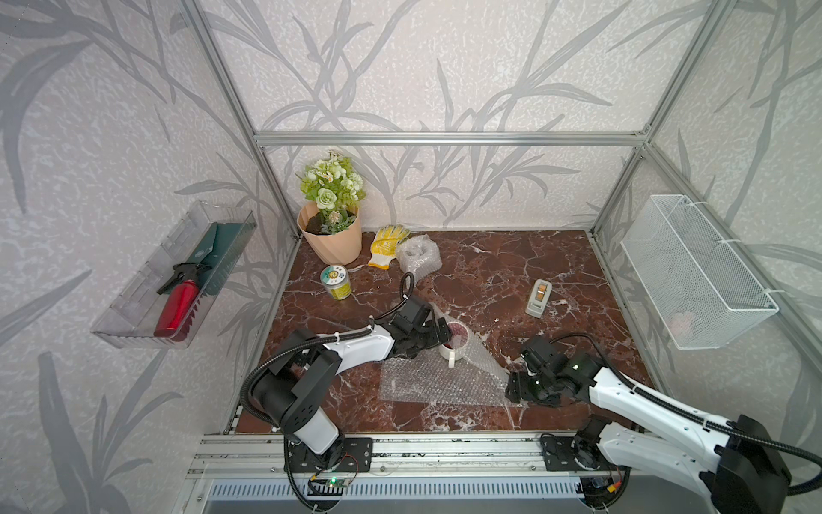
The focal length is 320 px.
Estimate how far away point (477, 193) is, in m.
1.152
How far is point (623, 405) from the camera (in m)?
0.515
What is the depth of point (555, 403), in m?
0.720
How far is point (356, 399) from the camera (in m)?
0.836
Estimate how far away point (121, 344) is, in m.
0.560
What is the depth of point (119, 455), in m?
0.576
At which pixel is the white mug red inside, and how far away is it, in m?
(453, 349), 0.834 m
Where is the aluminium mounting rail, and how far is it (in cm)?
(217, 455), 76.6 cm
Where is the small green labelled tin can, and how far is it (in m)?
(336, 281), 0.978 m
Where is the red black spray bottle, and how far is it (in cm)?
(174, 321), 57.5 cm
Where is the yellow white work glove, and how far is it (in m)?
(387, 239), 1.196 m
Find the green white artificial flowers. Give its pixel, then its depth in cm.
(329, 182), 95.1 cm
